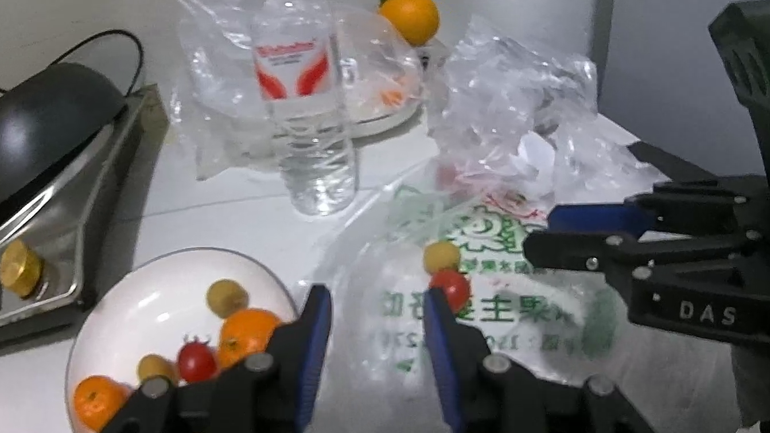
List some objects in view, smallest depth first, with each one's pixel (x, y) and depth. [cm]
1. orange fruit: [245, 332]; 16.6 cm
2. red cherry tomato: [196, 362]; 16.8 cm
3. red cherry tomato: [456, 287]; 20.8 cm
4. clear plastic bag: [507, 113]; 26.4 cm
5. white plate: [369, 127]; 37.0 cm

